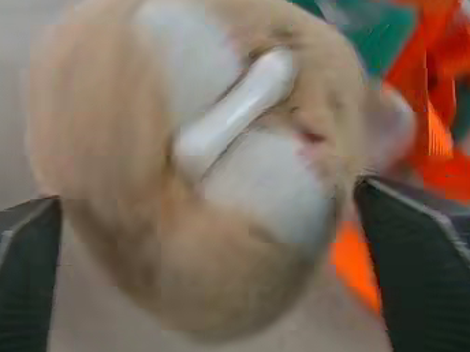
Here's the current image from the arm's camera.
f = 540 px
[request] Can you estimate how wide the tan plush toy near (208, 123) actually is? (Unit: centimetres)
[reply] 7 cm
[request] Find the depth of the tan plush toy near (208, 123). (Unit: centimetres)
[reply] 10 cm
